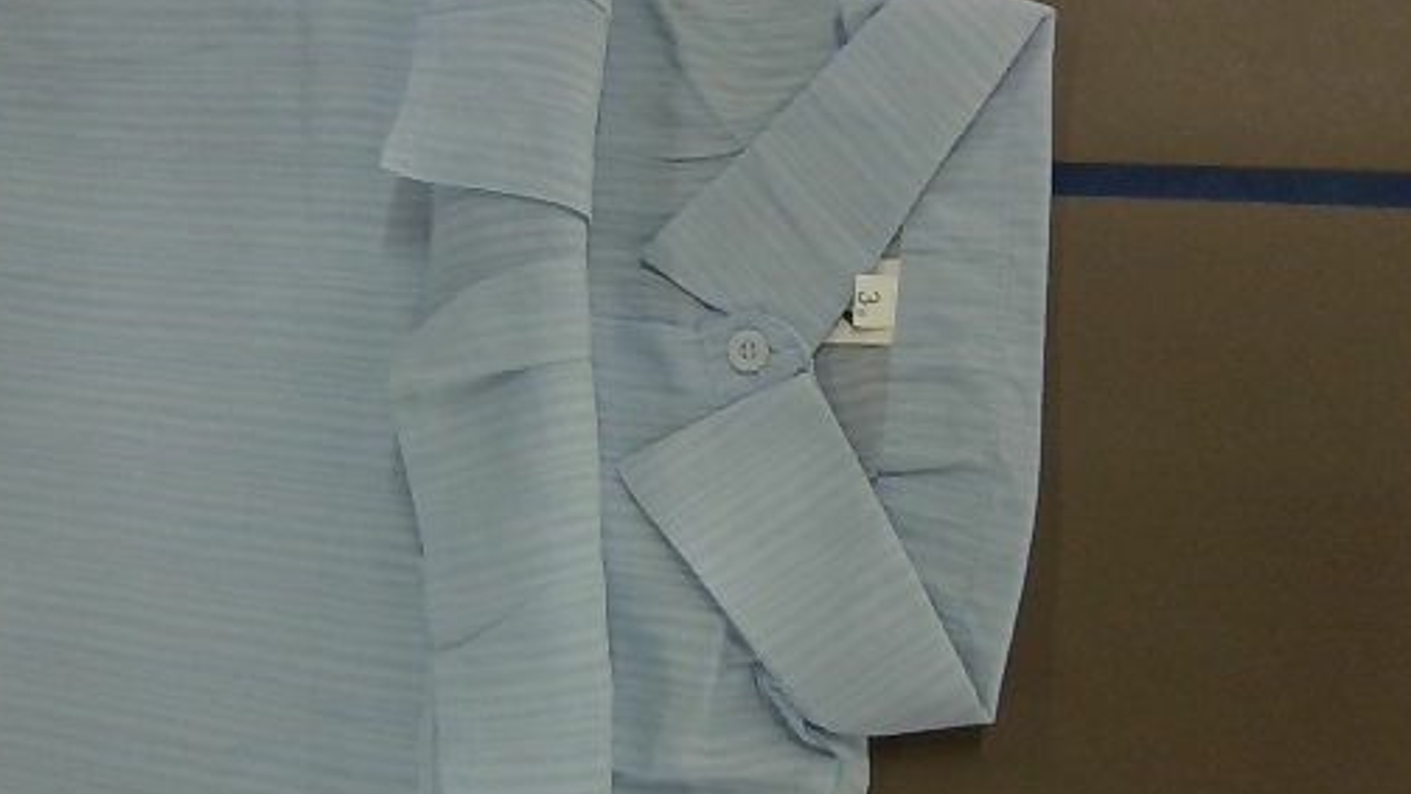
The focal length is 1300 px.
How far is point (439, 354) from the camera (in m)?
0.386
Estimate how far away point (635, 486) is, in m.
0.384
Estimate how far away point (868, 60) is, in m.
0.384
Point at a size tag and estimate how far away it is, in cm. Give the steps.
Pixel: (871, 318)
Edges: (859, 343), (866, 273)
Size in the image = √((866 - 859)² + (343 - 273)²) = 70 px
Real size ≈ 2.0 cm
Depth = focal length · real size / size in the image = 1300 · 2.0 / 70 = 37.1 cm
